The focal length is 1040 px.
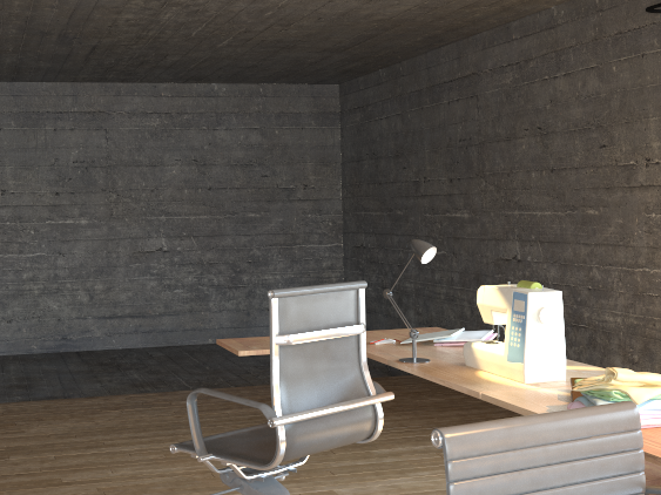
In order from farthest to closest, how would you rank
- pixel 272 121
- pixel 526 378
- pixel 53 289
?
pixel 272 121
pixel 53 289
pixel 526 378

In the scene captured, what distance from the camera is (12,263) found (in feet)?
31.7

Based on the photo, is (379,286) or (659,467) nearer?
(659,467)

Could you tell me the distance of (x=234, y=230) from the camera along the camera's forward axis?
10352mm

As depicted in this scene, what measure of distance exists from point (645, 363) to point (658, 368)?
0.38 feet

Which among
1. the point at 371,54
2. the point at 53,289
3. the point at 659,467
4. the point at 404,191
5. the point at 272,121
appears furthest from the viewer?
the point at 272,121

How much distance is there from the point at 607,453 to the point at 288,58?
22.7 ft

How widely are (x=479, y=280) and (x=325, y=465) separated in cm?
309

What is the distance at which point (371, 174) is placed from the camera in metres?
9.88

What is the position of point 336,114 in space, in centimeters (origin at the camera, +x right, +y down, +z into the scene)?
(6, -138, 1066)

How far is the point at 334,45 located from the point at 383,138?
1.71 metres

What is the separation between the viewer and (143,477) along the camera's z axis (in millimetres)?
4890

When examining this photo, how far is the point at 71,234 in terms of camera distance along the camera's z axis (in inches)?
387

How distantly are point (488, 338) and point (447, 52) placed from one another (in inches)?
184

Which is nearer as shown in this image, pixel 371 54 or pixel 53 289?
pixel 371 54

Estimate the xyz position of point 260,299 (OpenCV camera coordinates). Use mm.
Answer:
(-714, 524, 10463)

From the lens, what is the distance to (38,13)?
20.7 ft

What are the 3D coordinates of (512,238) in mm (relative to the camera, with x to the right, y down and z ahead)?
(1267, -66, 7380)

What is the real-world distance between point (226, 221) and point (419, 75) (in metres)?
2.66

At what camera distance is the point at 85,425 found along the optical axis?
20.0 ft

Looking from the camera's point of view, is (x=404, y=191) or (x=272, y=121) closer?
(x=404, y=191)

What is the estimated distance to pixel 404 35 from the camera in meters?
7.69

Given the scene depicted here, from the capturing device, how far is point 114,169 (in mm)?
9940
